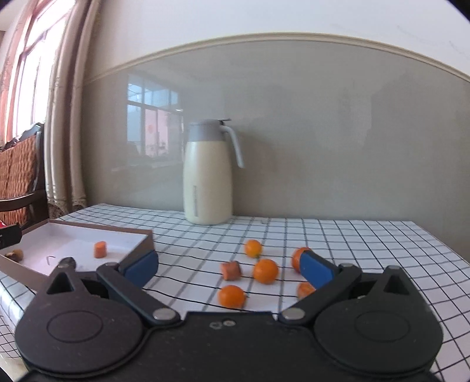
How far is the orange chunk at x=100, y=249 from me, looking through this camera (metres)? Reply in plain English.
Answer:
The depth of the orange chunk at x=100, y=249 is 0.362m.
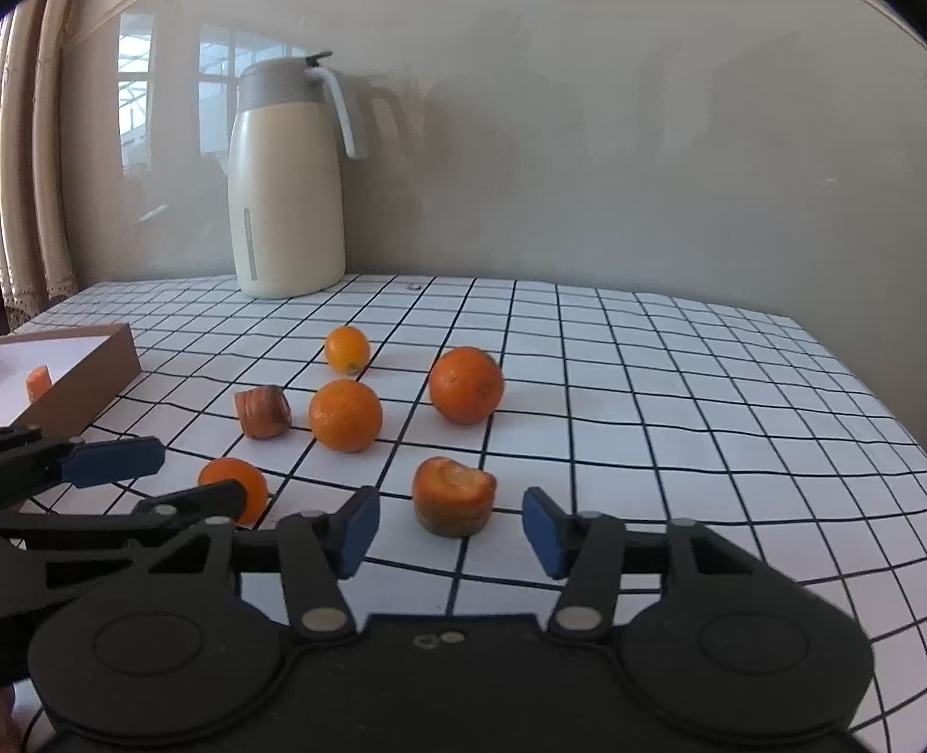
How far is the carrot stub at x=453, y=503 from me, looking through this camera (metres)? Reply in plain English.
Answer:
The depth of the carrot stub at x=453, y=503 is 0.170m.
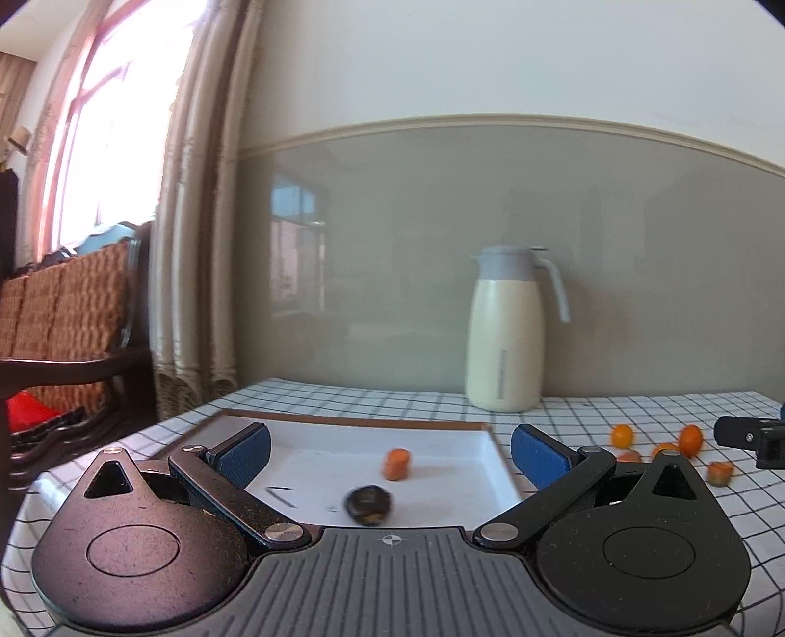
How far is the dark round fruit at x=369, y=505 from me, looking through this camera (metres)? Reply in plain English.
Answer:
The depth of the dark round fruit at x=369, y=505 is 0.280m.
